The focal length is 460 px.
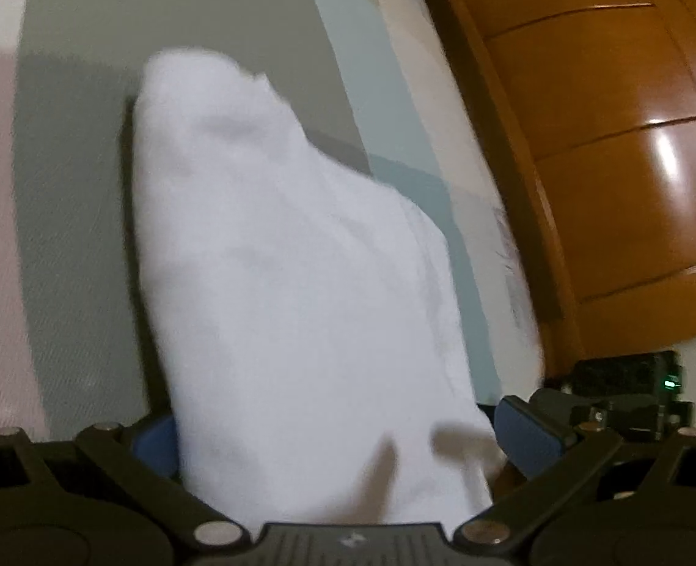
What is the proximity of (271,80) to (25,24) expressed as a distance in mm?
146

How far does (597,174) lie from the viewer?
0.679 m

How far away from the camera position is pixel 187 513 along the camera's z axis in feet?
0.205

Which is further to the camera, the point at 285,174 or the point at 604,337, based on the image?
the point at 604,337

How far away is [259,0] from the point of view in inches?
9.75

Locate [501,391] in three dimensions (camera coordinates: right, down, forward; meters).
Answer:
(0.161, 0.113, 0.448)

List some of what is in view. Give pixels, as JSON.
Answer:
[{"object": "white garment", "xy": [289, 271]}]

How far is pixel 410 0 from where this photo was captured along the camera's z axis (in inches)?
25.89

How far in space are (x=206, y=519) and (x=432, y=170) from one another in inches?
16.57

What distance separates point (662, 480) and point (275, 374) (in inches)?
3.97

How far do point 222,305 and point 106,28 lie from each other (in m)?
0.127

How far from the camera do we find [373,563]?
5.2 centimetres

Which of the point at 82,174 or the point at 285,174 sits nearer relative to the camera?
the point at 82,174

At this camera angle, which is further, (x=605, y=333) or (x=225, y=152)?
(x=605, y=333)

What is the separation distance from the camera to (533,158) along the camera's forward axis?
0.719 metres

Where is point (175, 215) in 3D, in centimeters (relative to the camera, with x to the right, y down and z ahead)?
(-4.7, -1.8, 11.7)

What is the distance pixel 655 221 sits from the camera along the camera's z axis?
2.109ft

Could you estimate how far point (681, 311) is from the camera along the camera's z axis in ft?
2.050
